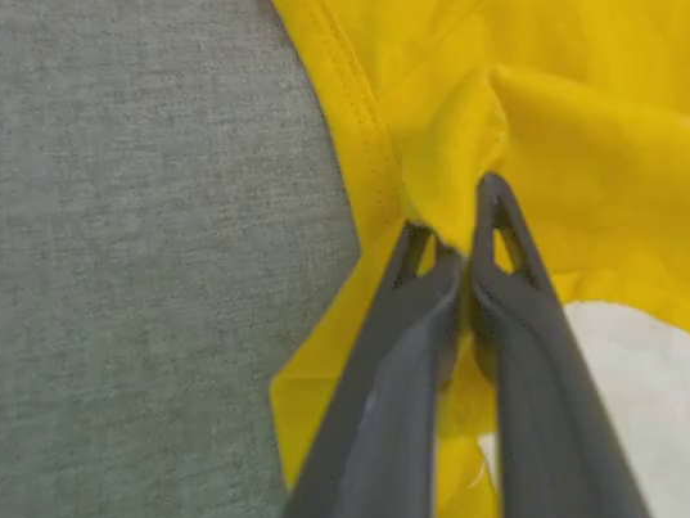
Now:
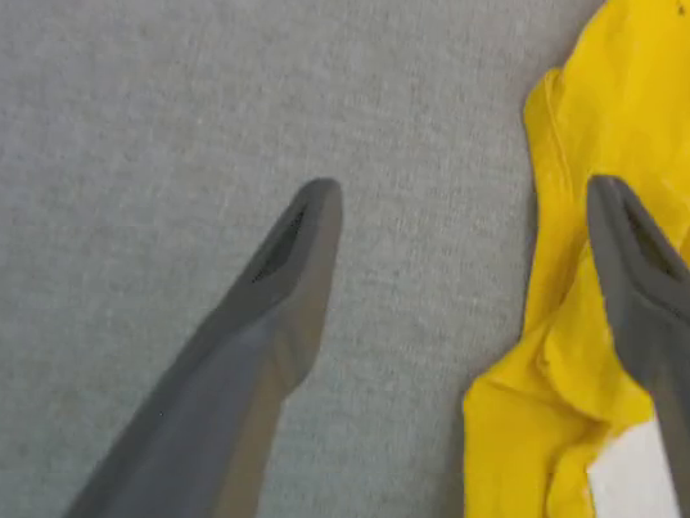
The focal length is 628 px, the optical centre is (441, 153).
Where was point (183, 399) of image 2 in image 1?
on the gripper
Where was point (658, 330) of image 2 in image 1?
on the gripper
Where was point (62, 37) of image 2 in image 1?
out of view
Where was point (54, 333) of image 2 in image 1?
out of view
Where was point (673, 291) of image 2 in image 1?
on the gripper
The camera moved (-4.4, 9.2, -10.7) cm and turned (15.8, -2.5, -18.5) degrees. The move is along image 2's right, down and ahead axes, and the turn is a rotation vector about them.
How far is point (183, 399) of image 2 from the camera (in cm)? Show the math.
In image 1: it moves with the camera, so can't triangulate
Estimated depth ~ 6.7 cm
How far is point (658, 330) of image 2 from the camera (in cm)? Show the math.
In image 1: it moves with the camera, so can't triangulate
Estimated depth ~ 7.8 cm
